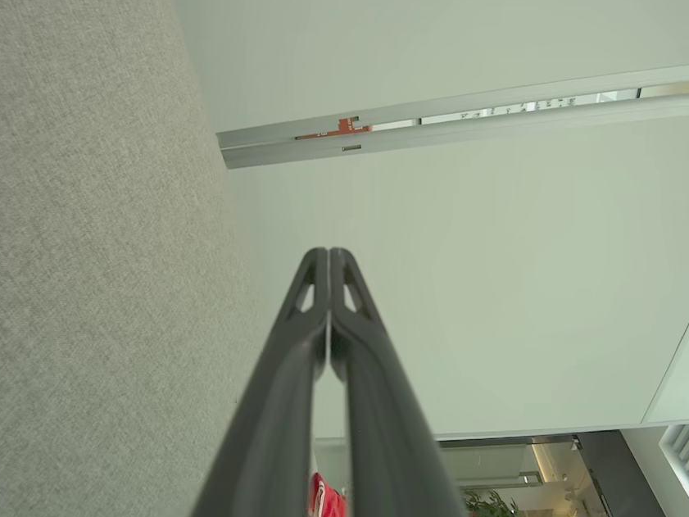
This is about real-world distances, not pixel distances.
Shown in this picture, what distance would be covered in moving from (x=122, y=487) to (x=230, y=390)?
14.5 centimetres

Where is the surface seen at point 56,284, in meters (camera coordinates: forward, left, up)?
(0.173, 0.132, -0.012)

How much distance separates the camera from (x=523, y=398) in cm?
114.9

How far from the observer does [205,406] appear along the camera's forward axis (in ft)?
0.988

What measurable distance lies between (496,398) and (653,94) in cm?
82.2

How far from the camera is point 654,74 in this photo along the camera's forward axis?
25.79 inches

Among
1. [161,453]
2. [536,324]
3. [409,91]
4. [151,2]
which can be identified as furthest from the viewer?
[536,324]

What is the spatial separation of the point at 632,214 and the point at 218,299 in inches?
32.67

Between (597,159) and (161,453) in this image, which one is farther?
(597,159)

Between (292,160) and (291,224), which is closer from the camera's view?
(292,160)

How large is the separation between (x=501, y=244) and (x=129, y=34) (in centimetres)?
77.8

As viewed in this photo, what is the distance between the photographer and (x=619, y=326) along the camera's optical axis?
3.237 feet

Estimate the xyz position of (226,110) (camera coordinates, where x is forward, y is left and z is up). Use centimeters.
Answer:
(69.0, 21.1, 26.8)

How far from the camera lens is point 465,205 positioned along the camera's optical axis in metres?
0.802

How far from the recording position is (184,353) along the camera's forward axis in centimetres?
27.8

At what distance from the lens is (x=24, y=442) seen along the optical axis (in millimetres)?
154

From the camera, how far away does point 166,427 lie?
9.86 inches

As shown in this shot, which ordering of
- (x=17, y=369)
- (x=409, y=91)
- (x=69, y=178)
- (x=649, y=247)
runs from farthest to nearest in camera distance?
(x=649, y=247)
(x=409, y=91)
(x=69, y=178)
(x=17, y=369)

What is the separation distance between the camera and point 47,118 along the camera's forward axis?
0.565 feet

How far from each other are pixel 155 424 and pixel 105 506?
0.050 meters

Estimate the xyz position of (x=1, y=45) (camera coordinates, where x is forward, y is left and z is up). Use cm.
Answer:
(15.0, 14.5, 9.0)

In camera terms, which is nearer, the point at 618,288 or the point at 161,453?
the point at 161,453

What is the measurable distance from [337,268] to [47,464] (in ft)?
0.557
